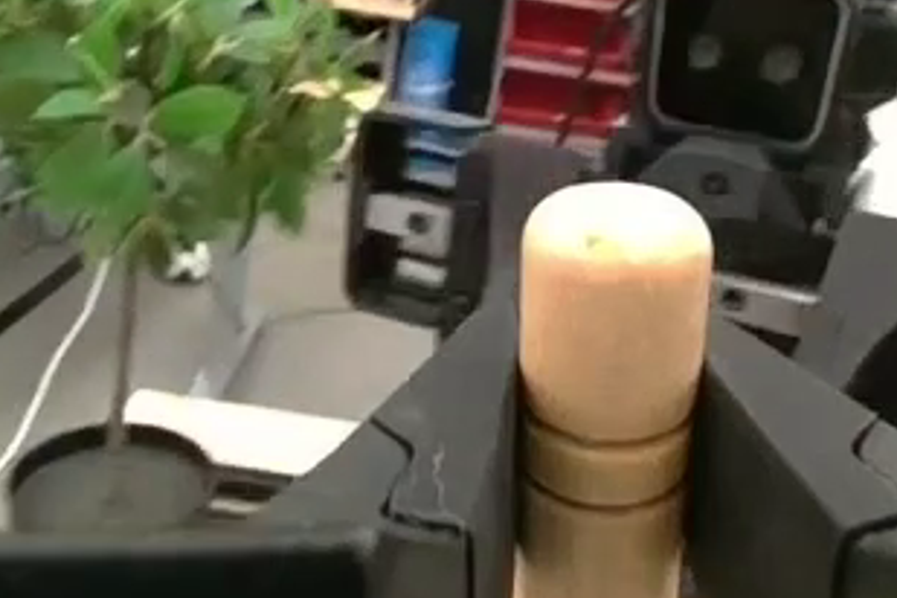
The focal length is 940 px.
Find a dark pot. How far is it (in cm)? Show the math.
Pixel: (85, 489)
Edge pixels: (10, 478), (216, 478)
Apparent size = 216 - 10 = 206 px
Real size ≈ 12.2 cm
Depth = focal length · real size / apparent size = 940 · 12.2 / 206 = 55.7 cm
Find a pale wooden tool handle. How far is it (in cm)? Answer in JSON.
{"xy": [613, 239], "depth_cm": 7.9}
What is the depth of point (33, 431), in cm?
213.3
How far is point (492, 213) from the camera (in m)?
0.22
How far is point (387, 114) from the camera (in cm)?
24.4
